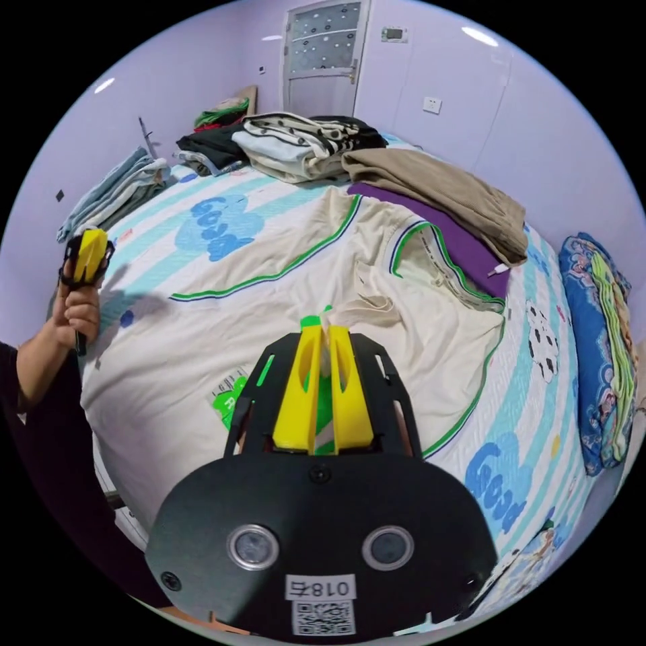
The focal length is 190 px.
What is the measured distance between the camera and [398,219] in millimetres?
228

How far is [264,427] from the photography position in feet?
0.202

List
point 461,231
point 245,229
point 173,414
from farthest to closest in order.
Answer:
point 245,229 → point 461,231 → point 173,414

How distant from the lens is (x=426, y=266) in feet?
0.819

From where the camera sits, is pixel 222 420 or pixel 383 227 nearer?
pixel 222 420

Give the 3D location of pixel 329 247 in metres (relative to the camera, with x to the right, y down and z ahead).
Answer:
(0.010, -0.116, 0.257)

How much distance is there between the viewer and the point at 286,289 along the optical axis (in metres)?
0.235

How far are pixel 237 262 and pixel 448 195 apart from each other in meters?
0.324

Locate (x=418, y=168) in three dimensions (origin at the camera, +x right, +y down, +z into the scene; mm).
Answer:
(155, -259, 217)

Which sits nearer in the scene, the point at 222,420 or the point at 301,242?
the point at 222,420

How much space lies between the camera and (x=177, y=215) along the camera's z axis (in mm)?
302

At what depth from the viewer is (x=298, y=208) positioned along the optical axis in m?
0.318

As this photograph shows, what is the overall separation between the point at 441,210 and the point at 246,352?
34.5 cm

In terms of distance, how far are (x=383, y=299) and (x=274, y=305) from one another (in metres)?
0.136

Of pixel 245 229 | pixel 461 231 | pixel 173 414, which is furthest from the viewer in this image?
pixel 245 229

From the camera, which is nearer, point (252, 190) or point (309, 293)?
point (309, 293)

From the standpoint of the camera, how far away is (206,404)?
17.3 centimetres

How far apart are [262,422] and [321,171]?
0.463 m

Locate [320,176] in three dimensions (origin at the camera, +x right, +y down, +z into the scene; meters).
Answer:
(-0.004, -0.345, 0.350)

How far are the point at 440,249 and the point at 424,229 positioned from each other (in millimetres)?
36

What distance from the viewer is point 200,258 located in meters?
0.256

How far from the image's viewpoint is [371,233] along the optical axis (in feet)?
0.829

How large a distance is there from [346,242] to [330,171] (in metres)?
0.239
